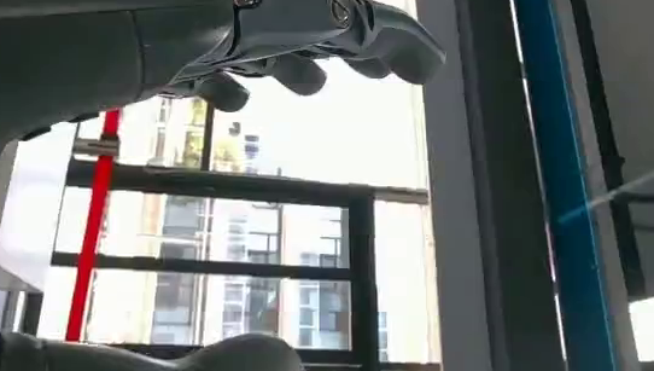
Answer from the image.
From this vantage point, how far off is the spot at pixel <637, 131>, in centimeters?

Close to 276.0 centimeters.

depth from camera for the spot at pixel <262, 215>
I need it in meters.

Looks like 3.471 meters.

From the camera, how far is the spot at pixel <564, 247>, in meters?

Roughly 2.263 meters.

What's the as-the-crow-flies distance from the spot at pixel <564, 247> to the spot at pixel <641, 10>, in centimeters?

My estimate is 151.8 centimeters.

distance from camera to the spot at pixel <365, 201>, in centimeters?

The depth is 362.4 centimeters.

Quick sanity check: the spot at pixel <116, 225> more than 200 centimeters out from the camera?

yes

